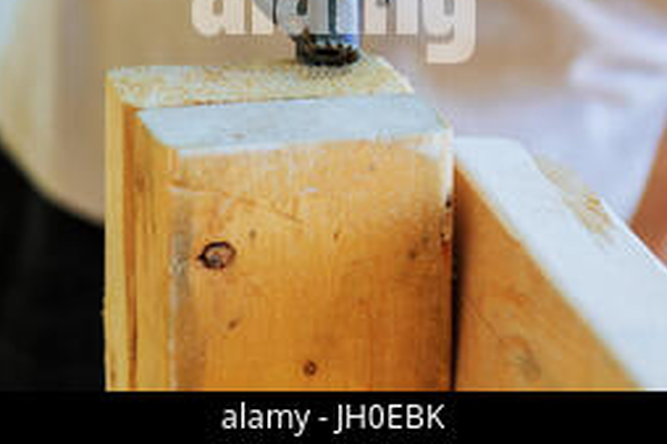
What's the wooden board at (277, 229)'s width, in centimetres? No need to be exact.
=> 9
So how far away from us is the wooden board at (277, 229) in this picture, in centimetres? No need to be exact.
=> 58
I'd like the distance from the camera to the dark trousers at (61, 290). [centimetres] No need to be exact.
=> 94
